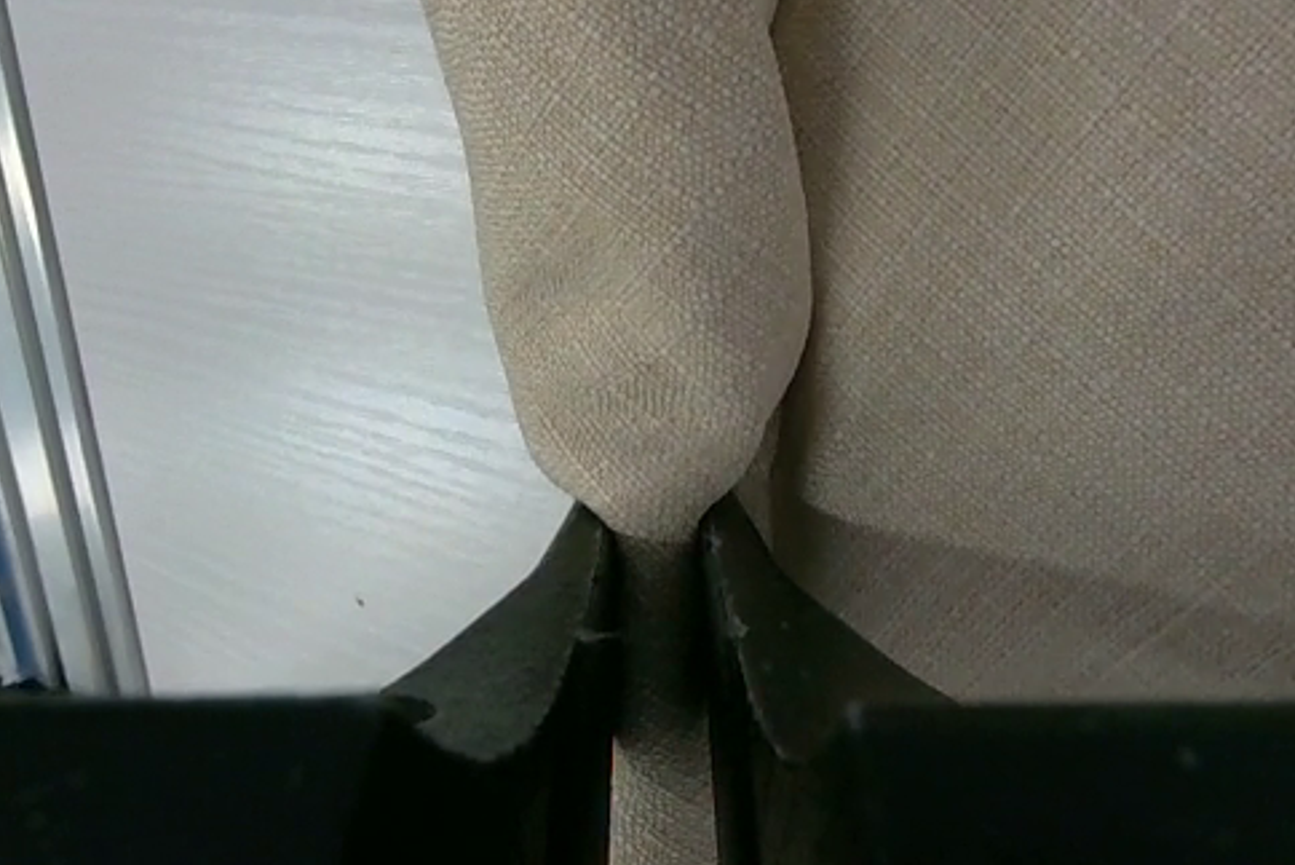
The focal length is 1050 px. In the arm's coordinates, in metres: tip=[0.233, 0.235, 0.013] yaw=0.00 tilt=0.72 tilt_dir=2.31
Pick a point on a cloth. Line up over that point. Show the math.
Cloth: at (659, 553)
Where the gripper would land: (697, 483)
Offset right in the image ~ 0.009 m, ignoring height (the point only appears left of the landing spot because of the viewpoint)
Offset up in the image ~ 0.004 m
Image right, in the arm's axes = (cos(yaw), sin(yaw)) = (cos(0.00), sin(0.00)) = (1.000, 0.000)
Image up, in the arm's axes = (-sin(yaw), cos(yaw)) = (0.000, 1.000)
Move = offset right * image right + offset up * image up = 0.009 * (1.000, 0.000) + 0.004 * (0.000, 1.000) = (0.009, 0.004) m
Goal = tip + move = (0.233, 0.235) + (0.009, 0.004) = (0.242, 0.239) m
Distance to move = sqrt(0.009**2 + 0.004**2) = 0.010 m
Lined up before moving (within 0.02 m)? 0.010 < 0.02, so yes
